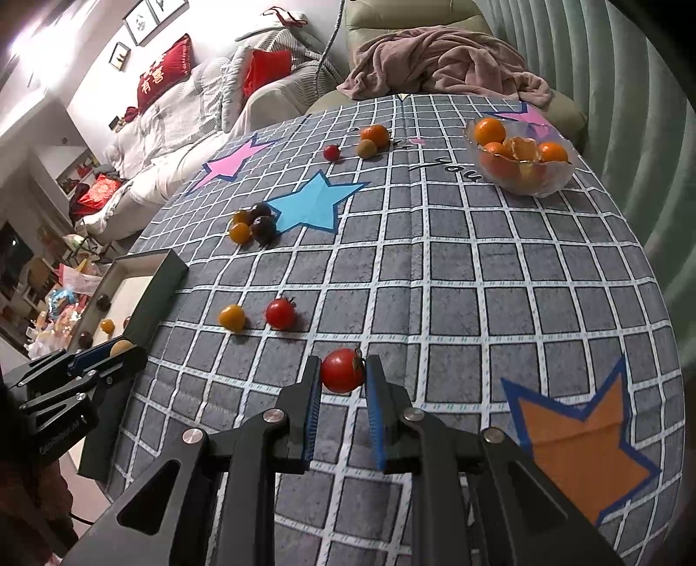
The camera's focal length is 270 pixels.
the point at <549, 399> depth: 11.4 cm.
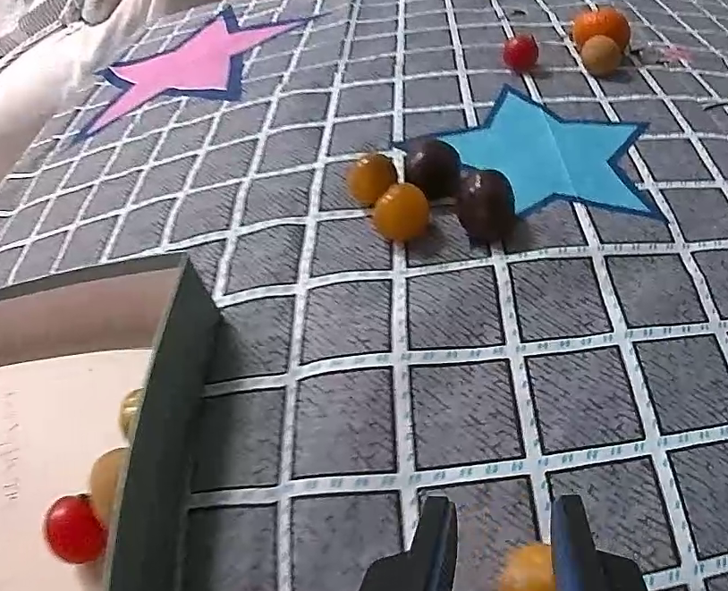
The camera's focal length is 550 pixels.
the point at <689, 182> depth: 22.7 cm.
